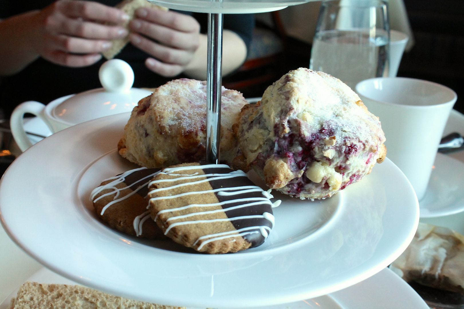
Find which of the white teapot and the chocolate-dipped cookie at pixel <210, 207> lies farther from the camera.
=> the white teapot
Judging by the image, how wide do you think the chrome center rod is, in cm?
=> roughly 0.7 centimeters
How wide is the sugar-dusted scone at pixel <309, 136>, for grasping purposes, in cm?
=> roughly 7.9 centimeters
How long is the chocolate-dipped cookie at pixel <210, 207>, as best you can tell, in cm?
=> roughly 6.3 centimeters
